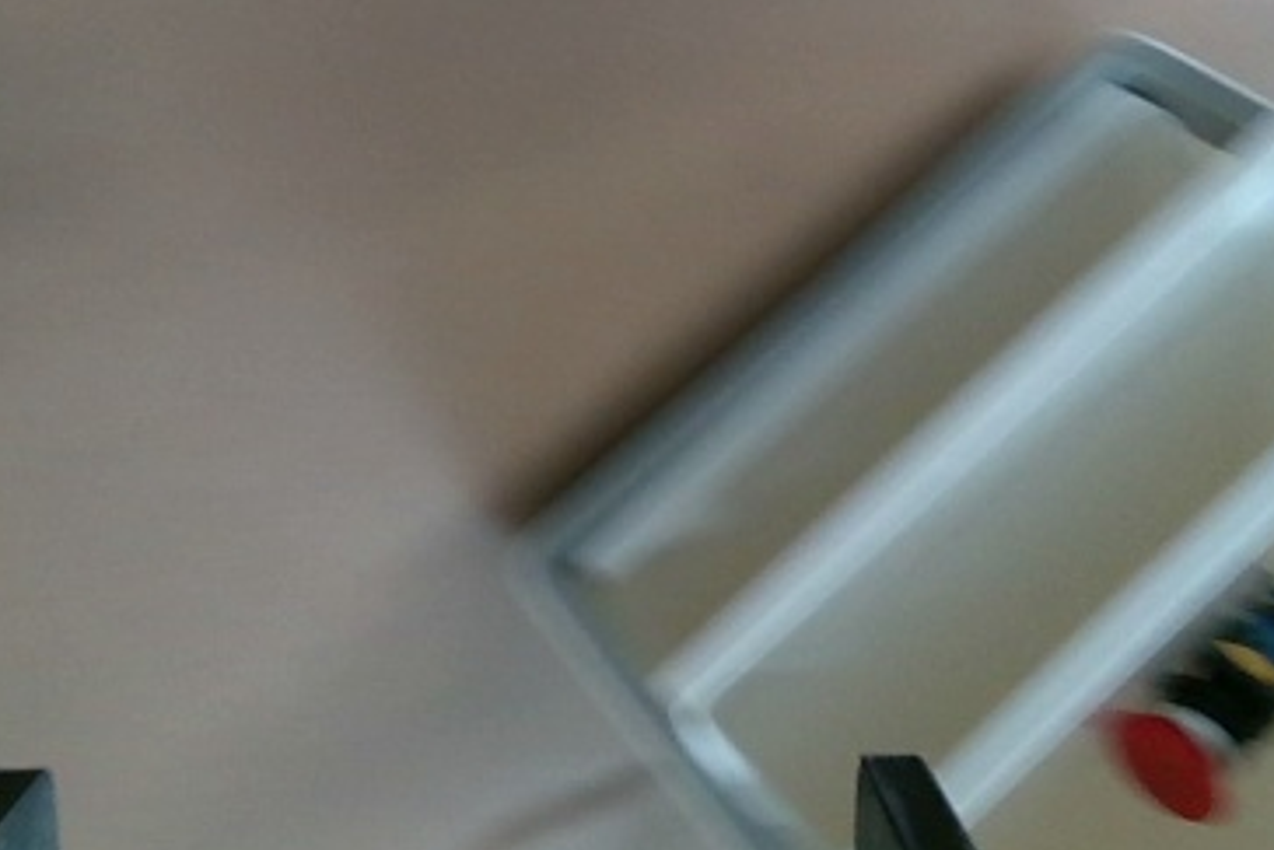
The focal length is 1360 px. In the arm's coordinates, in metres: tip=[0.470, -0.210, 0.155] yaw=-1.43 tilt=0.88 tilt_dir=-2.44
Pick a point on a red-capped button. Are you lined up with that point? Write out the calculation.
Red-capped button: at (1205, 725)
Spot straight below the gripper: (31, 99)
Offset right in the image ≈ 0.238 m
Offset up in the image ≈ -0.231 m
Image right, in the arm's axes = (cos(yaw), sin(yaw)) = (cos(-1.43), sin(-1.43)) = (0.140, -0.990)
Image up, in the arm's axes = (-sin(yaw), cos(yaw)) = (0.990, 0.140)
Move = offset right × image right + offset up × image up = 0.238 × (0.140, -0.990) + (-0.231) × (0.990, 0.140) = (-0.195, -0.268) m
New position = tip + move = (0.470, -0.210) + (-0.195, -0.268) = (0.275, -0.478) m
Length of the move = √((-0.195)² + (-0.268)²) = 0.331 m
Lined up (within 0.02 m)? 0.331 ≥ 0.02, so no
